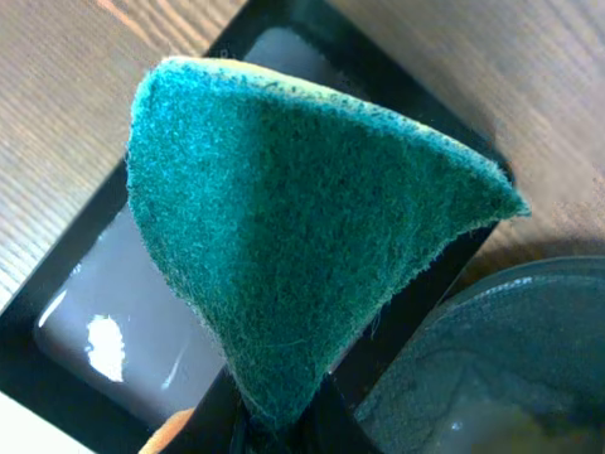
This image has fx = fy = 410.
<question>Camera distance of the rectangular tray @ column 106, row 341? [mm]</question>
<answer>Around 248 mm</answer>
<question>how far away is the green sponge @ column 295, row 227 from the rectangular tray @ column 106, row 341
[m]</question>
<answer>Around 0.230 m</answer>
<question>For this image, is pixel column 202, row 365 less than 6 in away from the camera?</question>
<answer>Nope</answer>
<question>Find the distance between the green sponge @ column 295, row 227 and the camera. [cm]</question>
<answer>Around 6.6 cm</answer>
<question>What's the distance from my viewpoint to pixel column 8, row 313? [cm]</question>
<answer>Around 20.5 cm</answer>
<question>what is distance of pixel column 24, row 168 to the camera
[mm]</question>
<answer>Around 236 mm</answer>
